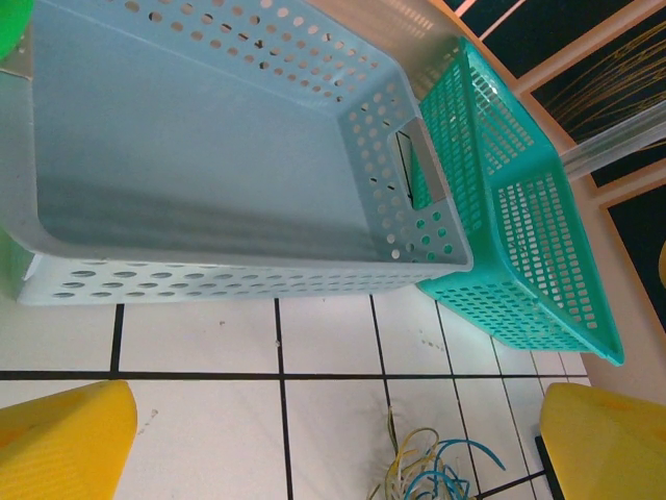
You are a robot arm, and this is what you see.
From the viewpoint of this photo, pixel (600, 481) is 8 cm away.
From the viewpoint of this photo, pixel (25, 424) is 7 cm away.
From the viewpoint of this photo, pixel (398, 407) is 32 cm away.
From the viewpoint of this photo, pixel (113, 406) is 9 cm away.
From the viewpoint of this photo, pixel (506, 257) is 31 cm away.
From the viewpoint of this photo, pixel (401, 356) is 35 cm away.
